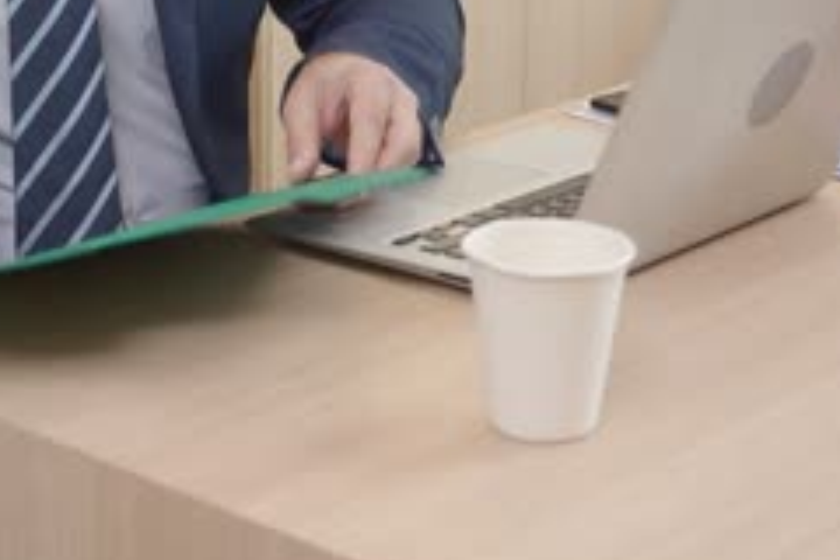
From end to end, how long is the white paper cup? 0.10 metres or so.
Set the gripper width for the white paper cup: how wide is it? 0.06 metres, roughly.
Between the white paper cup and the laptop keyboard, which is nearer the lens? The white paper cup, it seems.
